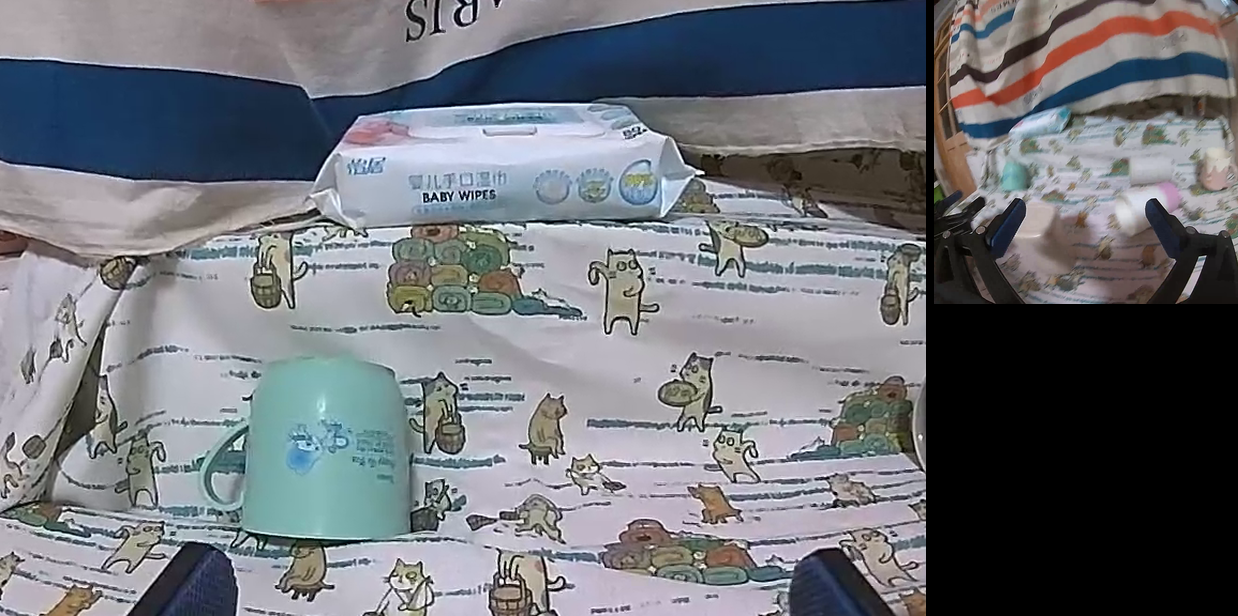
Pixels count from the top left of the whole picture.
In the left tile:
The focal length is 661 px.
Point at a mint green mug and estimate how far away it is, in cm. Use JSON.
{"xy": [324, 449], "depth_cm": 30.7}
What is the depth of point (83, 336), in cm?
32.2
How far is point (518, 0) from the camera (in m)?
0.402
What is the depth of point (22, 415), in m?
0.324
